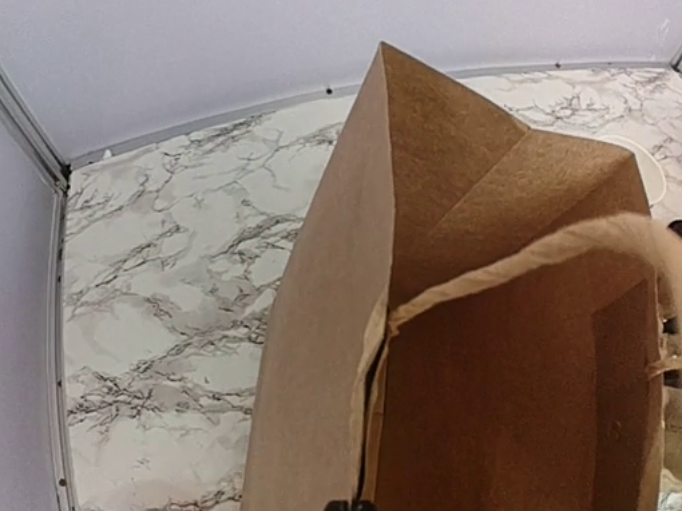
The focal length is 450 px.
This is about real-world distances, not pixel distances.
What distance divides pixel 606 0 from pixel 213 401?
0.821 meters

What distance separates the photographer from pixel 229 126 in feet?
1.975

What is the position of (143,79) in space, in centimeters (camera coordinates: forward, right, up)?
(54.0, -26.5, 23.9)

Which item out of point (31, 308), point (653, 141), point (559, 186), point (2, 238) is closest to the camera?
point (559, 186)

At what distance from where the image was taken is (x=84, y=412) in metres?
0.413

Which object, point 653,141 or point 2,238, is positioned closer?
point 2,238

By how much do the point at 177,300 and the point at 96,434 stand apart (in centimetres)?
17.3

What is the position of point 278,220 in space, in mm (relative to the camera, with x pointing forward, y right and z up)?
(523, -72, 41)

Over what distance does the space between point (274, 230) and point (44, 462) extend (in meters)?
0.394

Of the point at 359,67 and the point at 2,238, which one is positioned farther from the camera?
the point at 359,67

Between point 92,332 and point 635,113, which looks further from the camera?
point 635,113

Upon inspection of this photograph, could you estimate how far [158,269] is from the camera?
0.495 meters

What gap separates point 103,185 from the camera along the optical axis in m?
0.563

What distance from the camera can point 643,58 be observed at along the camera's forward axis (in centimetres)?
71.0

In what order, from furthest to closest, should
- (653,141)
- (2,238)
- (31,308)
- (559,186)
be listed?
(653,141)
(31,308)
(2,238)
(559,186)

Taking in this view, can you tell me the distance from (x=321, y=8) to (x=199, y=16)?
0.155 m

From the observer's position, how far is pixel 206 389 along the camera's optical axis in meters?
0.426

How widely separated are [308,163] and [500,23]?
1.235 feet

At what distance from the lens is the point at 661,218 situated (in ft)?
1.696

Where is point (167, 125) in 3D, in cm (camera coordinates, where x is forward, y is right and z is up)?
(62.0, -25.6, 19.5)

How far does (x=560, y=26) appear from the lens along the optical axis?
622 mm

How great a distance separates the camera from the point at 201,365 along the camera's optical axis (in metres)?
0.438

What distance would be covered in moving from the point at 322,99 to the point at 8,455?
0.603 m
